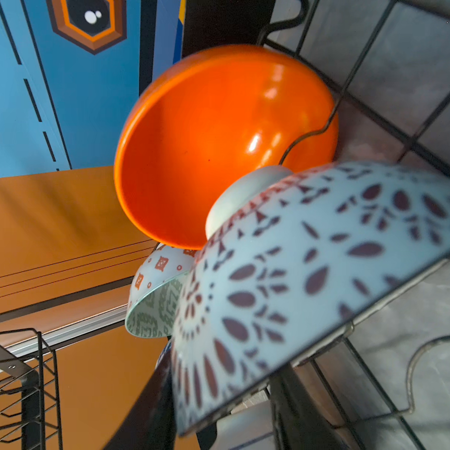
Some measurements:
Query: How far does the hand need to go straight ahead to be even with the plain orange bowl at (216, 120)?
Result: It's 0.074 meters.
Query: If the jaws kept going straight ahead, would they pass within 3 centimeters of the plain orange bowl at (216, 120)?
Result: Nope.
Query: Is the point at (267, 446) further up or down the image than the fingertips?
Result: In the image, the point at (267, 446) appears further down.
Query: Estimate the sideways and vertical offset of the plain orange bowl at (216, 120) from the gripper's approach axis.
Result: You'd move 0.002 meters to the left and 0.071 meters up.
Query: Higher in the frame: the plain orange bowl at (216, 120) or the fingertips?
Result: The plain orange bowl at (216, 120) is higher in the frame.
